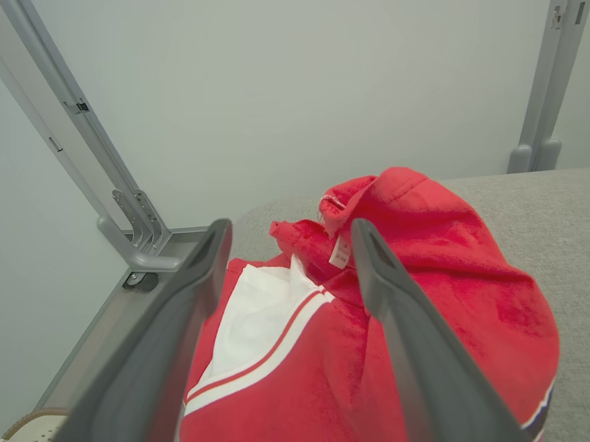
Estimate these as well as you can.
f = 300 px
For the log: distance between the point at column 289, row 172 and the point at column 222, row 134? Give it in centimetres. 18.0 centimetres
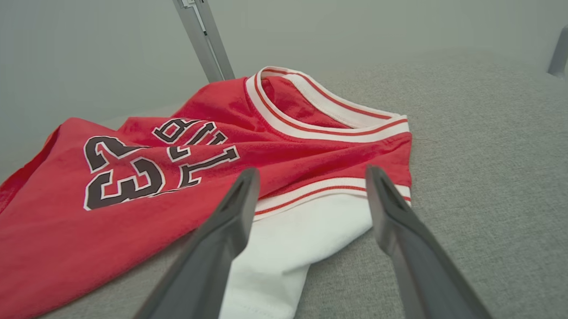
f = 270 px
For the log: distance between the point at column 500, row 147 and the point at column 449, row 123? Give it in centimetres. 4.8 centimetres
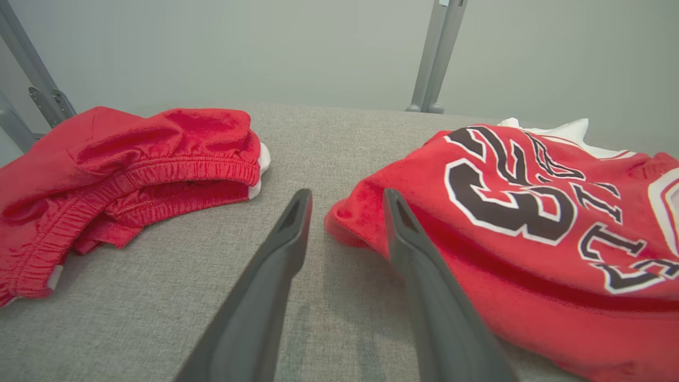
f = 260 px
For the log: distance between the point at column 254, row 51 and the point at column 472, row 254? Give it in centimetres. 63.4 centimetres
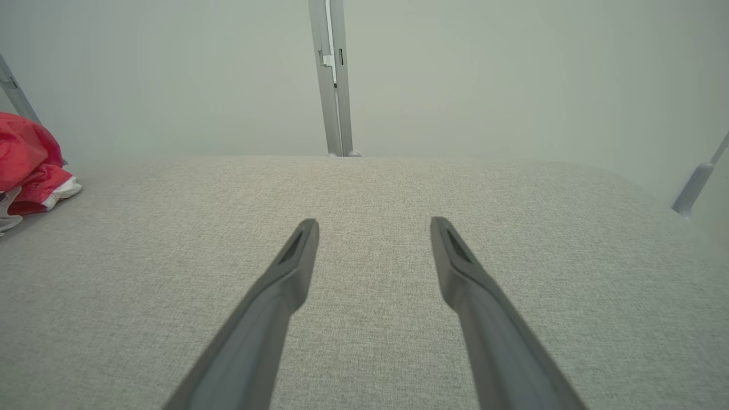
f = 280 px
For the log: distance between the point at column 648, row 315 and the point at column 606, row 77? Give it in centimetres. 64.6 centimetres
